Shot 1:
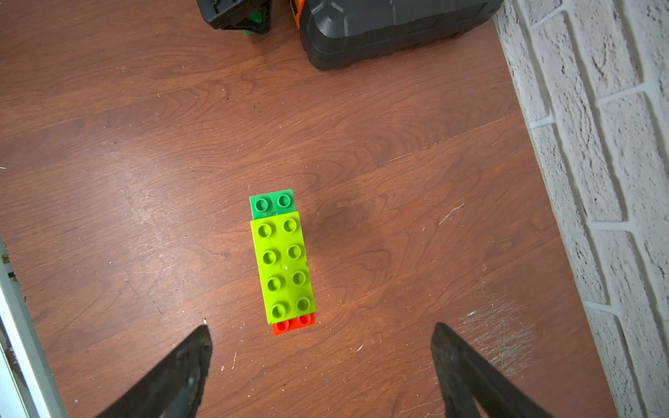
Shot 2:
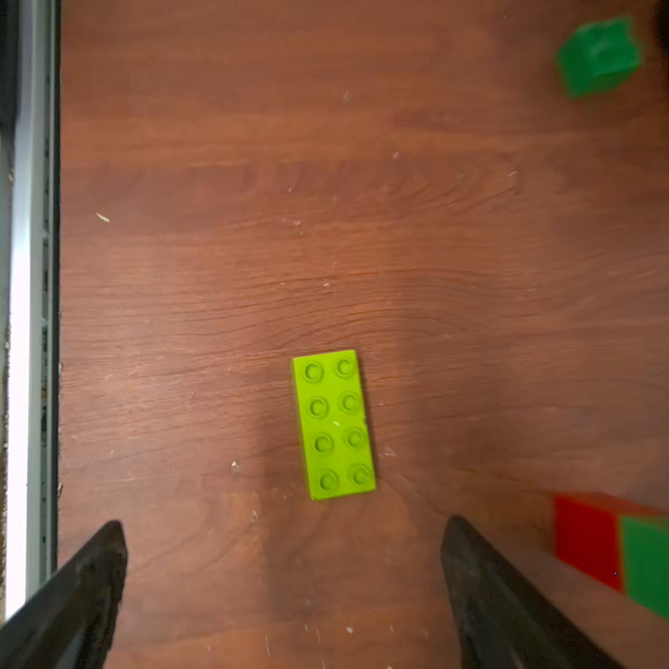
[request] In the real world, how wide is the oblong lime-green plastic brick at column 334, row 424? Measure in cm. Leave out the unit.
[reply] 3.4
